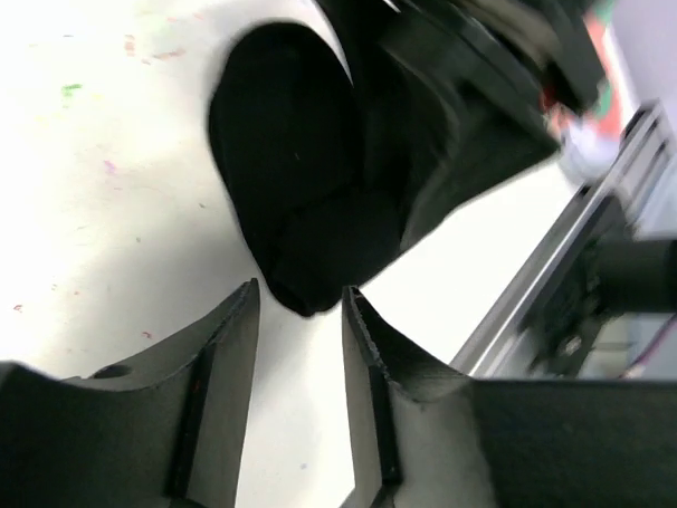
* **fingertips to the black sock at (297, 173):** 2.8 in
